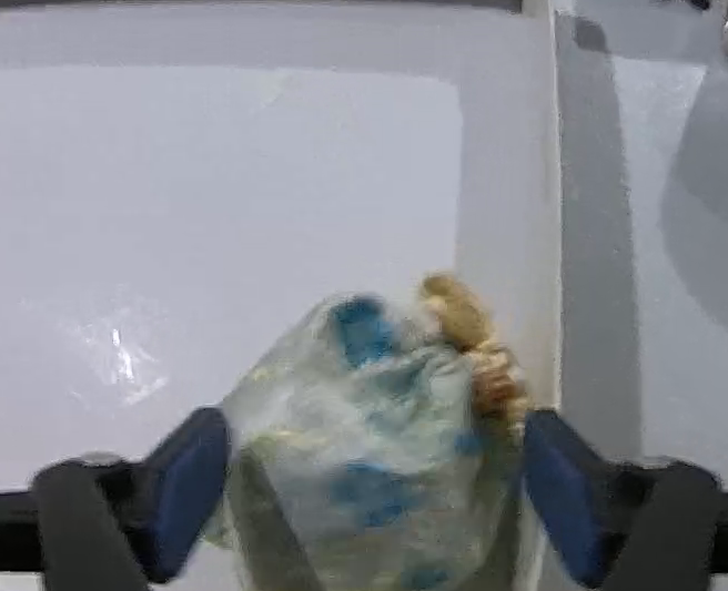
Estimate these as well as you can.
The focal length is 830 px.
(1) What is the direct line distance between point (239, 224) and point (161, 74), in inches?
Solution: about 3.4 inches
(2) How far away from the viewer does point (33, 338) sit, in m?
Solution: about 0.254 meters
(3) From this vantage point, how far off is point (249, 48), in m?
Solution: about 0.319 meters
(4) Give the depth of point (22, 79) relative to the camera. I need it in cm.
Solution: about 32.4 centimeters
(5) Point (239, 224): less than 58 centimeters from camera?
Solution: yes
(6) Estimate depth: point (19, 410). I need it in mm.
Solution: about 241 millimeters
